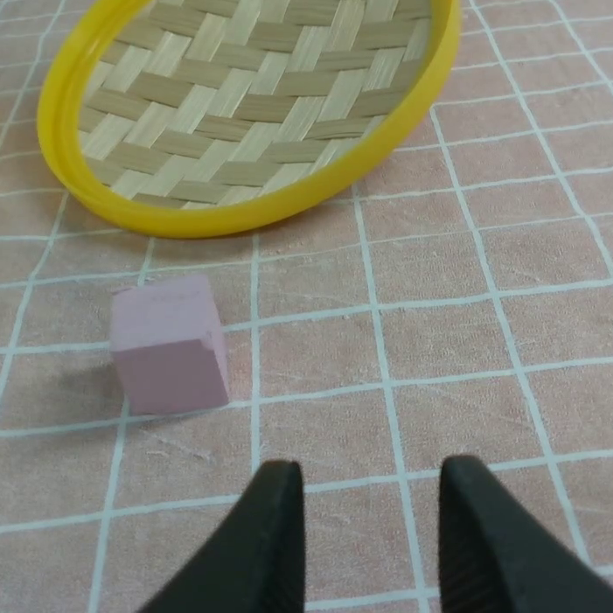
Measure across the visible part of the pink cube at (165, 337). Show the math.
Physical size: about 4.7 cm
Endpoints: (155, 283), (180, 412)
Size in pixels = sqrt((180 - 155)^2 + (412 - 283)^2) = 131 px
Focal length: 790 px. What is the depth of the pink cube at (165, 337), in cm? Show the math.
Distance = focal length * physical size / size in pixels = 790 * 4.7 / 131 = 28.3 cm
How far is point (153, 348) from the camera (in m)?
0.266
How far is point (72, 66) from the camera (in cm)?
44.4
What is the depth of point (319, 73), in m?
0.408
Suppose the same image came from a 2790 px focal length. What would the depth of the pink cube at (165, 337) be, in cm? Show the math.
Distance = focal length * physical size / size in pixels = 2790 * 4.7 / 131 = 100.1 cm
